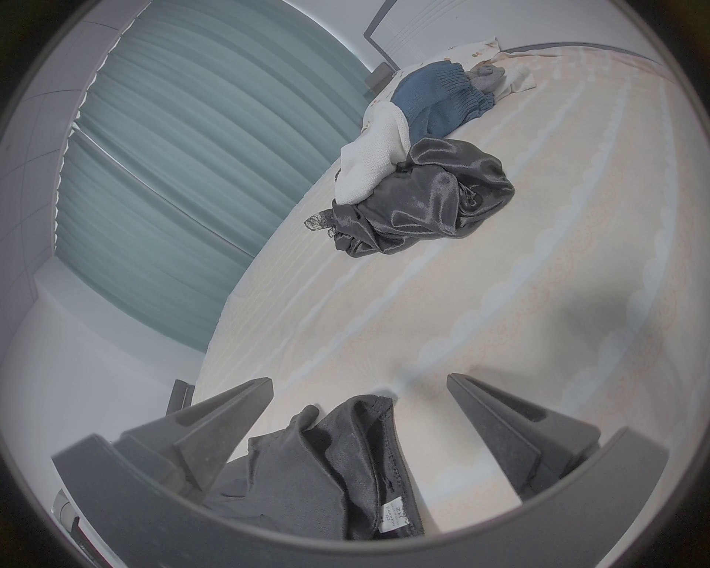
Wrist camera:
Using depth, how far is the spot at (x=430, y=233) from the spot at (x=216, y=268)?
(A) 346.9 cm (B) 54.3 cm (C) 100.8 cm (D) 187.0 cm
D

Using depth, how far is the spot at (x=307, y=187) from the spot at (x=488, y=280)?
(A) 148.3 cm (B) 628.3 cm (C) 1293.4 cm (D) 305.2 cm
A

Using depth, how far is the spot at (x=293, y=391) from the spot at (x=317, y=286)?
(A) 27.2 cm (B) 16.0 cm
B

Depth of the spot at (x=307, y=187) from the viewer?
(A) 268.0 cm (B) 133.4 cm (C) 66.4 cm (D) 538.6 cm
B

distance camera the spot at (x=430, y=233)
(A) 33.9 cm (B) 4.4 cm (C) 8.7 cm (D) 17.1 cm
D

